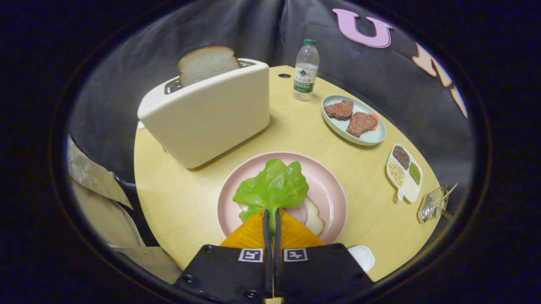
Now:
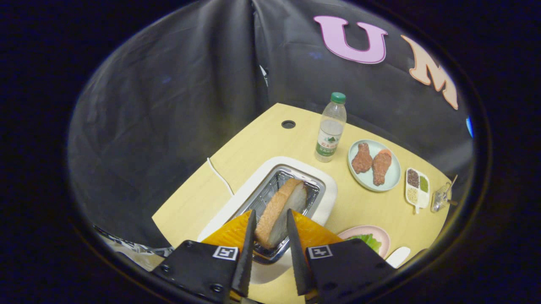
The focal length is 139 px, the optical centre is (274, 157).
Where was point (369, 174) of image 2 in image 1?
[344, 123]
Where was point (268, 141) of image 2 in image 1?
hidden
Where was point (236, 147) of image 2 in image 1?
hidden
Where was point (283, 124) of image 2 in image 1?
[280, 75]
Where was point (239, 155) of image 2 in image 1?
hidden
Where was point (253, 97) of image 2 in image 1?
[267, 57]
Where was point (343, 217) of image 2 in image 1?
[291, 147]
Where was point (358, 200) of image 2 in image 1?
[318, 139]
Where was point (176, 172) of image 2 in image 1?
hidden
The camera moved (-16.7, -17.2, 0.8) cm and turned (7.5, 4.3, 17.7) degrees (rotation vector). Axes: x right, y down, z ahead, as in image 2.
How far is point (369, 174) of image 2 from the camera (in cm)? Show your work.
Same point in image 1: (344, 123)
Lens distortion: too large to triangulate
Depth by eye ≈ 36.0 cm
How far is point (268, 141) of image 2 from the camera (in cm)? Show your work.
Same point in image 1: hidden, so can't triangulate
Depth by eye ≈ 50.2 cm
